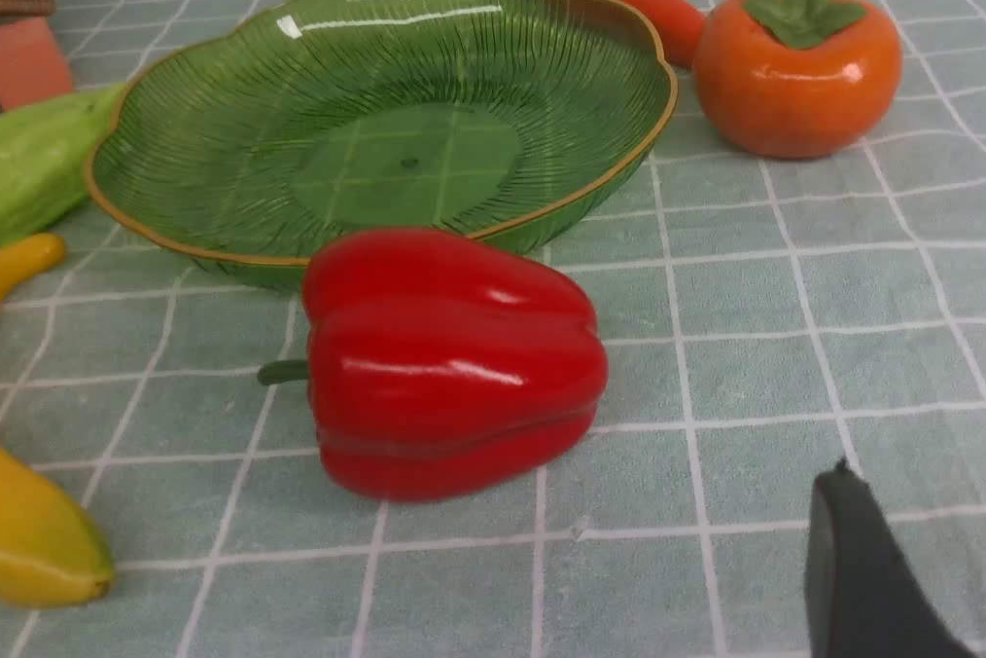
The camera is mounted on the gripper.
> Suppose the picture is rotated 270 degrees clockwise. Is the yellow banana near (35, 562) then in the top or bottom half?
Bottom.
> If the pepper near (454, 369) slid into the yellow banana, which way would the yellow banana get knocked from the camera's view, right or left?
Left.
